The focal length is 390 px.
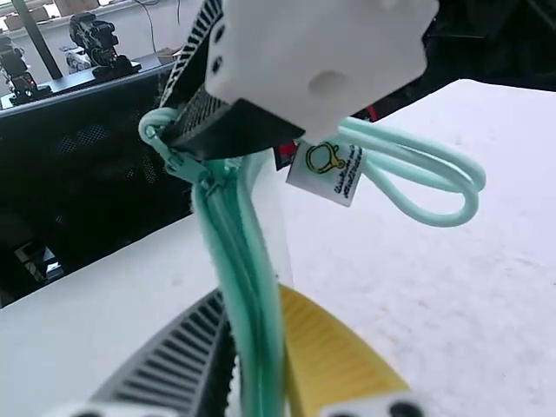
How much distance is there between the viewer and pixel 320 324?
0.12 meters

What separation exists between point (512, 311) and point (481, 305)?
2.1 cm

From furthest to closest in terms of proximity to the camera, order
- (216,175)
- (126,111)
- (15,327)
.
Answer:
1. (126,111)
2. (15,327)
3. (216,175)

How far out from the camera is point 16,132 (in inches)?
18.85

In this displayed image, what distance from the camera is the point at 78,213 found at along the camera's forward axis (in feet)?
2.01

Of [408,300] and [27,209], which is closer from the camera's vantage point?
[408,300]

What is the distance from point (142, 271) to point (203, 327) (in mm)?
355

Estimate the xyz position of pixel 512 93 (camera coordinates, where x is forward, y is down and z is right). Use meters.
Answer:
(0.599, -0.177, 0.356)

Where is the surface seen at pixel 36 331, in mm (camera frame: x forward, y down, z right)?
(397, 123, -245)

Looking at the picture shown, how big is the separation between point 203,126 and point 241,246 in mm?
43

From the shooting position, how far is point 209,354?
0.330ft

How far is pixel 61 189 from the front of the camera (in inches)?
22.71

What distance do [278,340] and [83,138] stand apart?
0.52m

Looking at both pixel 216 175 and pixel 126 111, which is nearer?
pixel 216 175

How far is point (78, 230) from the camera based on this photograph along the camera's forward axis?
2.067 ft

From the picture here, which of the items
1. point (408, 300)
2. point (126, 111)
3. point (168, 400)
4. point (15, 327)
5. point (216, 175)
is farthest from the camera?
point (126, 111)

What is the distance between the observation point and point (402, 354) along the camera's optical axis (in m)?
0.29

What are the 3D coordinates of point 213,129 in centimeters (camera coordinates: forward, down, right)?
(12.9, -2.7, -2.1)

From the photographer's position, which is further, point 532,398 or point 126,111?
point 126,111

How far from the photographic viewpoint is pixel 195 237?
468 mm

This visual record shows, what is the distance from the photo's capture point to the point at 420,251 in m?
0.37

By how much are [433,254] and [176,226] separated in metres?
0.30

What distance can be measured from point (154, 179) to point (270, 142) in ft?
1.83
